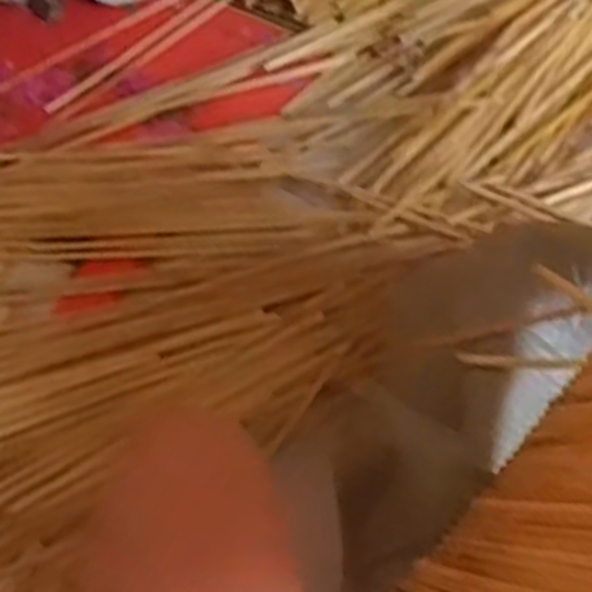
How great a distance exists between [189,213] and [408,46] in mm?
399

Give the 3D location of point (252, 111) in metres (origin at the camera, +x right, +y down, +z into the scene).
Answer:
(-0.060, -0.256, 1.237)

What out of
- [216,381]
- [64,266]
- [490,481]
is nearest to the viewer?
[490,481]

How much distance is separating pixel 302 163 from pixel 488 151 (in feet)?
0.788

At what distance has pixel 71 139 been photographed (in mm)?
1219

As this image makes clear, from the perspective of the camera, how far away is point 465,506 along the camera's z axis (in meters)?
0.610

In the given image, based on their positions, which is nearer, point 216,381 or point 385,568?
point 385,568

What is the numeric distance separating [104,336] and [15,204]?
0.236 meters

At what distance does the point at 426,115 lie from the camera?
3.921 feet

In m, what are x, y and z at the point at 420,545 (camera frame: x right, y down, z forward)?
(0.086, 0.172, 0.618)

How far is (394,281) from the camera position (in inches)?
41.50

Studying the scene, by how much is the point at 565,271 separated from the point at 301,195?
1.576ft

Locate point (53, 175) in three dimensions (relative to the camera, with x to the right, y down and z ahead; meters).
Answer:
(-0.324, -0.160, 1.180)

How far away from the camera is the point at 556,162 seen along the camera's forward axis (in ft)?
3.783

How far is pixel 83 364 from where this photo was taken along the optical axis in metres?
1.035

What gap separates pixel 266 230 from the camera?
3.731 ft

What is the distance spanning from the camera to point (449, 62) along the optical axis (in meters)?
1.237

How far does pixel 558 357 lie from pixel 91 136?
0.754 metres

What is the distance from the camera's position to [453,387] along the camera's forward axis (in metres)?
0.682

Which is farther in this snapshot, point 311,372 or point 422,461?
point 311,372

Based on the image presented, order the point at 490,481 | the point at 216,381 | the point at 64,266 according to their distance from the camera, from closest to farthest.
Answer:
the point at 490,481 → the point at 216,381 → the point at 64,266

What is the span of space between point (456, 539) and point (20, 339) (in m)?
0.649

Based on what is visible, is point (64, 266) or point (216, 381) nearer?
point (216, 381)
